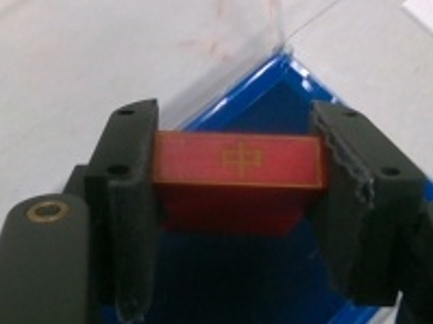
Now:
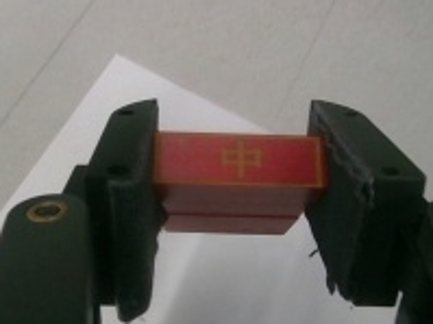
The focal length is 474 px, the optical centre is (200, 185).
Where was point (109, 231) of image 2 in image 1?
on the gripper
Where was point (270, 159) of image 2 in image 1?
moved
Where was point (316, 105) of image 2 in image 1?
on the gripper
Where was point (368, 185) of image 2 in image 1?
on the gripper
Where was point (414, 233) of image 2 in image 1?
on the gripper
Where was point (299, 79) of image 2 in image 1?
out of view
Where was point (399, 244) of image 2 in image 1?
on the gripper
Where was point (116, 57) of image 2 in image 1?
out of view
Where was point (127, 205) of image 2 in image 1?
on the gripper
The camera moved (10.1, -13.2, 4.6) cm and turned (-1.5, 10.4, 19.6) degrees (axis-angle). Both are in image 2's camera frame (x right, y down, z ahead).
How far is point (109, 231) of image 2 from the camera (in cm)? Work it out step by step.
Match in image 1: it moves with the camera, so can't triangulate
Estimated depth ≈ 8.2 cm
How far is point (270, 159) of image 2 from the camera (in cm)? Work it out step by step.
Match in image 1: it moved, so can't triangulate
Estimated depth ≈ 10.0 cm
